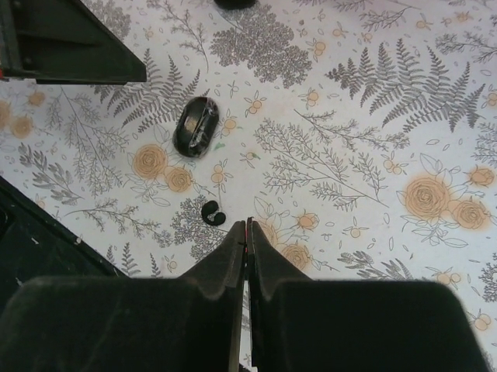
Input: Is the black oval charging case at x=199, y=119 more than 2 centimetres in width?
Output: Yes
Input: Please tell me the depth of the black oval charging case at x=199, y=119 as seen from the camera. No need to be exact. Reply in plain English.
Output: About 31 centimetres from the camera.
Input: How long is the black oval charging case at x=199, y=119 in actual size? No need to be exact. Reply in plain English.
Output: Around 6 centimetres long.
